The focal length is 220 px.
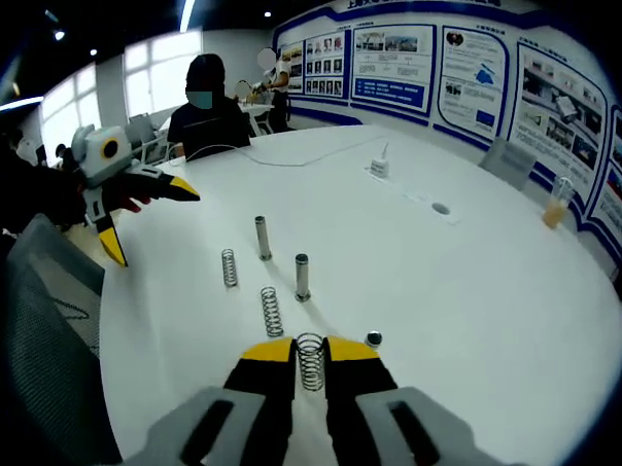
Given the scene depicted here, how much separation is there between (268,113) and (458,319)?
2419 millimetres

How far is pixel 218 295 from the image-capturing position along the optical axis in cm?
22.1

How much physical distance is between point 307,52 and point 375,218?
12.620ft

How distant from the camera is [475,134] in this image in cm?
141.0

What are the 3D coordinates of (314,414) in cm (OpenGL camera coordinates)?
(0.3, -14.6, -12.9)

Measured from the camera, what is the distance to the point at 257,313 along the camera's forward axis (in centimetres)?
20.7

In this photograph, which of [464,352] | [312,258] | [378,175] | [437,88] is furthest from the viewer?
[437,88]

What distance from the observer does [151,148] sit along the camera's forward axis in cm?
183.9

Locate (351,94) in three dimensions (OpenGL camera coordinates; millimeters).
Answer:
(554, 1899, -2480)

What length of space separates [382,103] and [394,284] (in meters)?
2.631

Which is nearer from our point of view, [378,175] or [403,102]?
[378,175]

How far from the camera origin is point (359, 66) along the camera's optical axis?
2119 millimetres

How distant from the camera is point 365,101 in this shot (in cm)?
236.4

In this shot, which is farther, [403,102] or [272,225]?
[403,102]

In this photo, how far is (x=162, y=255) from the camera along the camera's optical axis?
10.40 inches

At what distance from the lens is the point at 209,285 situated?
0.230 metres

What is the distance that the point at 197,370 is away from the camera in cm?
15.0

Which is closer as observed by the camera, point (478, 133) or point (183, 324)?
point (183, 324)

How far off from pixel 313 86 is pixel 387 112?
1600 mm

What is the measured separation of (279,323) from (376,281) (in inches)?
4.76

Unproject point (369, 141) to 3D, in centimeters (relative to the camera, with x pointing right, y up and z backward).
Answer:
(22.0, 34.8, -74.8)

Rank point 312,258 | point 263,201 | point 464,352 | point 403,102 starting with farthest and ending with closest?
point 403,102 > point 263,201 > point 312,258 > point 464,352

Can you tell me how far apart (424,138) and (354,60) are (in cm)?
141.9
